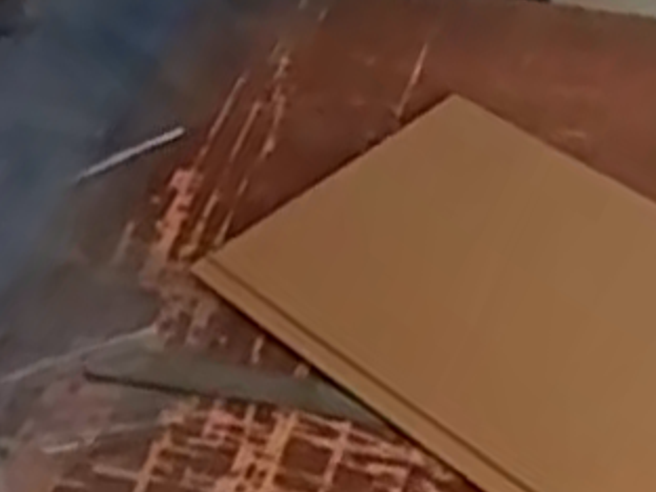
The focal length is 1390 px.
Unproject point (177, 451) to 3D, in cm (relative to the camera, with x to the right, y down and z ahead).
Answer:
(-8.6, 11.8, 79.4)

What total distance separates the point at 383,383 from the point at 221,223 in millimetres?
195

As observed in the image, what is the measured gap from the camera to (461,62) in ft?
3.398

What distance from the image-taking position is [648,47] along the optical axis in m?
1.061

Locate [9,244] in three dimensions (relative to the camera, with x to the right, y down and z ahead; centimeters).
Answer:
(-20.7, -0.1, 90.1)

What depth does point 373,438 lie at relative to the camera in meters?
0.790

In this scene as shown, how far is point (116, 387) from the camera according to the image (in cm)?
82.9

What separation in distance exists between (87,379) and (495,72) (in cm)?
39.7

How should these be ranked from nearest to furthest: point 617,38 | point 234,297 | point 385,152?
point 234,297, point 385,152, point 617,38

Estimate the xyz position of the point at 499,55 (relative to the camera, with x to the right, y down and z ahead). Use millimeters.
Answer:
(128, -142, 1052)

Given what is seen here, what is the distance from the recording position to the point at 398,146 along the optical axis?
97.1 centimetres

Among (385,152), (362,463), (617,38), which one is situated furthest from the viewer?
(617,38)

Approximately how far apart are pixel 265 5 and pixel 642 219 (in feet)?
1.247

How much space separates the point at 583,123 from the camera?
100.8cm

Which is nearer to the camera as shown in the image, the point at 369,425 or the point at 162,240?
the point at 369,425

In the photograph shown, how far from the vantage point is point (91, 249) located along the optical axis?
90.5 centimetres

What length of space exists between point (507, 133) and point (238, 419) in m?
0.293

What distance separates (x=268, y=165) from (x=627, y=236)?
0.252 meters

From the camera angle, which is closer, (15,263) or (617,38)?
(15,263)

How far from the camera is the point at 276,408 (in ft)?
2.662

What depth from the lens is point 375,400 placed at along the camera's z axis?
80.6 centimetres

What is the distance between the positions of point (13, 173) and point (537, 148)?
0.362 metres

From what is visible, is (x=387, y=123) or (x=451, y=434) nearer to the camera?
(x=451, y=434)
